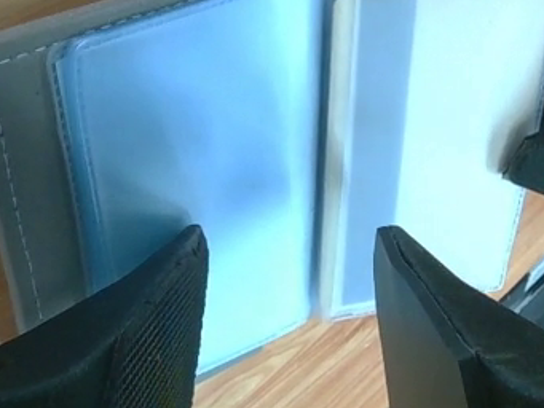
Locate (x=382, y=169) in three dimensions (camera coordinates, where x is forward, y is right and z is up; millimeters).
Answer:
(169, 27, 9)

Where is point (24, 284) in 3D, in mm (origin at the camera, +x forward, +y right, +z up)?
(129, -45, -15)

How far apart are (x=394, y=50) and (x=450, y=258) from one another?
6.9 centimetres

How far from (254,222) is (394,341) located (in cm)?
5.5

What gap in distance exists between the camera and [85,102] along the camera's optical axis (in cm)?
11.6

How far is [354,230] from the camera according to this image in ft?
0.579

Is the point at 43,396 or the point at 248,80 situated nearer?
the point at 43,396

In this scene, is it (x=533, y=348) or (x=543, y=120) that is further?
(x=543, y=120)

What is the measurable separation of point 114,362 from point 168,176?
0.064 metres

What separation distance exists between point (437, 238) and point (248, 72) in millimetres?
80

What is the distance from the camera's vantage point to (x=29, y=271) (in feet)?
0.420

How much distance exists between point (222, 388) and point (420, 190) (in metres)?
0.077

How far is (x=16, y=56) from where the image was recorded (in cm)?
10.8

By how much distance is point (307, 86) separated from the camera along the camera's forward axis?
15.1 cm

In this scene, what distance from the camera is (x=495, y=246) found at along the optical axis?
0.195 m

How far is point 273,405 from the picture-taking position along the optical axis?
21.7 centimetres

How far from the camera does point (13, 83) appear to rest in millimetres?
109

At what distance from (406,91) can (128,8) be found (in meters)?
0.069

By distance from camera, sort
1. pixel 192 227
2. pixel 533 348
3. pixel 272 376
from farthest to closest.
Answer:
pixel 272 376, pixel 192 227, pixel 533 348

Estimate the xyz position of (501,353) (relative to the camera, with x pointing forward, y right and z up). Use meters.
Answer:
(0.079, 0.026, -0.017)

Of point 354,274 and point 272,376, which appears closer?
point 354,274

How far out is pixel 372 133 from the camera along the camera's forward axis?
16.3cm

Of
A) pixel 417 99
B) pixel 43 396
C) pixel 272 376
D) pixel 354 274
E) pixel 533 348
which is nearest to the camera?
pixel 43 396
